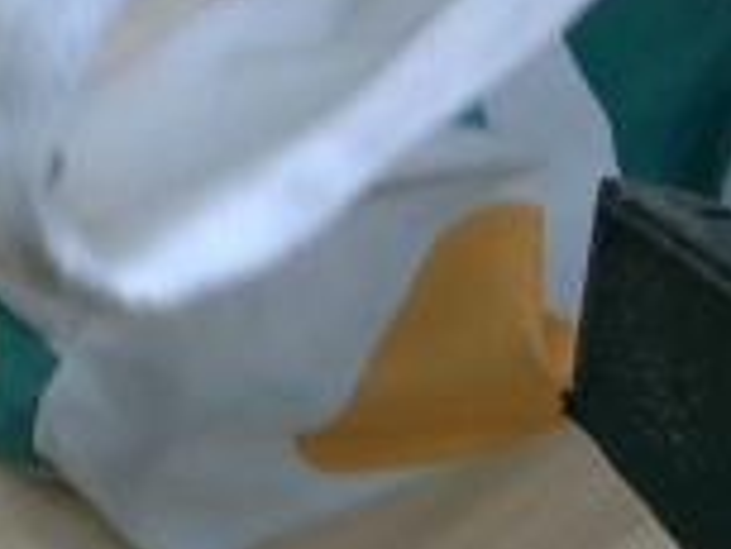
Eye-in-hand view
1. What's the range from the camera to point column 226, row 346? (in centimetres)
Maybe 22.9 centimeters.
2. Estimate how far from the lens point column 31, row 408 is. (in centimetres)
25.2 centimeters from the camera.
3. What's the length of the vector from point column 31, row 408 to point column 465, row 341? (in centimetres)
I get 10.6 centimeters.
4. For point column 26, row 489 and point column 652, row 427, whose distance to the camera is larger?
My answer is point column 26, row 489.
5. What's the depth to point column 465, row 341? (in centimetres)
I'd estimate 24.1 centimeters.
